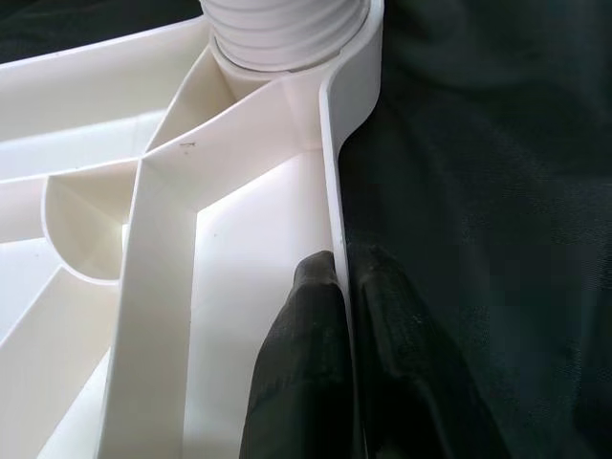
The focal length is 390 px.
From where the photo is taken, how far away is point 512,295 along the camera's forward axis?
100 millimetres

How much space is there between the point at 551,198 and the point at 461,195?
0.024 meters

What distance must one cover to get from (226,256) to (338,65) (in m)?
0.075

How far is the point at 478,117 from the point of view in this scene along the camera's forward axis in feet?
0.397

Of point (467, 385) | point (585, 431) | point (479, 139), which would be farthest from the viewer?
point (479, 139)

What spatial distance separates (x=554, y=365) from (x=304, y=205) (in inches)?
3.33

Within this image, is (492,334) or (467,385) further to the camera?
(492,334)

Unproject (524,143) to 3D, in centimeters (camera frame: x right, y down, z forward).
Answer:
(6.3, -2.5, 11.5)

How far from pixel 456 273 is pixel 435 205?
0.83 inches

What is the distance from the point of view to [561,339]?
93 millimetres

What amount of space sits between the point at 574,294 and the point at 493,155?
4.4 centimetres

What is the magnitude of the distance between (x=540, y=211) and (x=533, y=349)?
38 millimetres

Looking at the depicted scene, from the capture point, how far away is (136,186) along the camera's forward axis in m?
0.120

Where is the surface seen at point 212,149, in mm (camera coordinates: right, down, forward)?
(-27, -23, 110)

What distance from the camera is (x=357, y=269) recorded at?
0.261 feet

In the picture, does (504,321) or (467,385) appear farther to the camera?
(504,321)

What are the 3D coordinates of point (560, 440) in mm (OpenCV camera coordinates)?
(55, 46, 85)

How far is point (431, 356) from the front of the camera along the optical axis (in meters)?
0.056

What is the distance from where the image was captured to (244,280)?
0.130 meters

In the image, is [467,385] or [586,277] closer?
[467,385]

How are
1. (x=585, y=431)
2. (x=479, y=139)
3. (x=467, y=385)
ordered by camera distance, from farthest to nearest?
(x=479, y=139), (x=585, y=431), (x=467, y=385)

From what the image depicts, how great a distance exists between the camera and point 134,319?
0.352 ft

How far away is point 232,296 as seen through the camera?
12.1 centimetres
